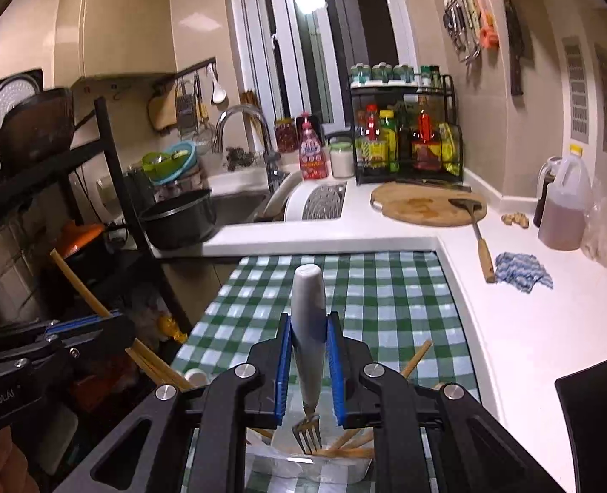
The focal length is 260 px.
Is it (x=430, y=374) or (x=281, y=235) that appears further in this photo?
(x=281, y=235)

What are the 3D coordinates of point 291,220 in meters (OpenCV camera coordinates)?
(-0.033, -0.074, 0.736)

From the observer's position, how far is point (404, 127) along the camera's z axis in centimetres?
85.4

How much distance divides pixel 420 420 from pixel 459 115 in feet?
3.341

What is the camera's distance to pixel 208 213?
2.215 ft

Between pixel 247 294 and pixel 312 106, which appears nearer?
pixel 247 294

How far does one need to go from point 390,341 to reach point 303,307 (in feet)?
1.068

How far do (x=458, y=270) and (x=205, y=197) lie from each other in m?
0.613

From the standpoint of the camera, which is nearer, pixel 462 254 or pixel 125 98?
pixel 462 254

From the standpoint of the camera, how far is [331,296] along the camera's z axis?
48.9cm

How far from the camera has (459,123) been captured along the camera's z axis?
75.9cm

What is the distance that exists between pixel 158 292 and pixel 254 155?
2.055 feet

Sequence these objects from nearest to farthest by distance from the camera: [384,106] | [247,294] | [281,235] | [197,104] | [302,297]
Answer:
[302,297]
[247,294]
[281,235]
[384,106]
[197,104]

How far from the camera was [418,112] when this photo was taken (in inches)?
31.55

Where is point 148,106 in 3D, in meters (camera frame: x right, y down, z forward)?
(-0.798, -0.732, 1.030)

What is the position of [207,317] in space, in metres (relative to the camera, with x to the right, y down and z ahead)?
(-0.195, 0.143, 0.490)

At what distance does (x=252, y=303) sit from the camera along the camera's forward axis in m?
0.512

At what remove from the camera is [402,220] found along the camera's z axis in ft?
2.009

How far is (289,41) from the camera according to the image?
92.1 cm

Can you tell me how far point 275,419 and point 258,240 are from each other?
23.32 inches

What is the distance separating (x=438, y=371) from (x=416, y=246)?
0.315 metres

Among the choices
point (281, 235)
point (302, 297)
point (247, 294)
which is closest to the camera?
point (302, 297)

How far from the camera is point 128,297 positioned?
765 millimetres
